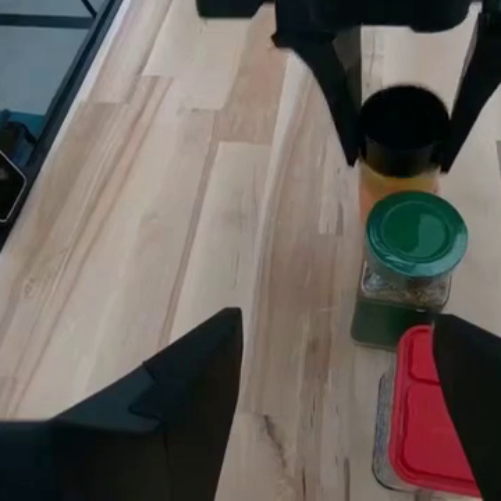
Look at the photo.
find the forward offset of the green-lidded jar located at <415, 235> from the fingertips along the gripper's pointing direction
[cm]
~9.2 cm
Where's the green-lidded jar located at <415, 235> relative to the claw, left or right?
right
